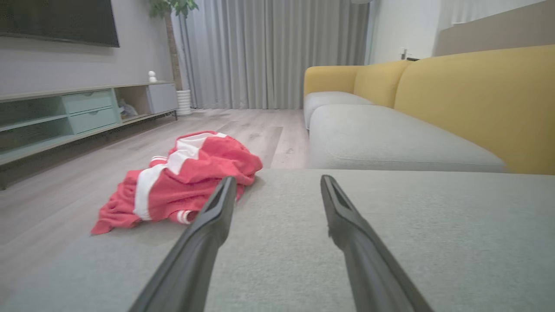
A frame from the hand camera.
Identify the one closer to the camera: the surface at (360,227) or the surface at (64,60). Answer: the surface at (360,227)
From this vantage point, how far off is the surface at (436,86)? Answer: 106.4 cm
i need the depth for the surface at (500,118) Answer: 69.2 cm
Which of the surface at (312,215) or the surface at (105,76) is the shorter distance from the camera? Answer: the surface at (312,215)
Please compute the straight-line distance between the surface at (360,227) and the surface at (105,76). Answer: 284.3 cm
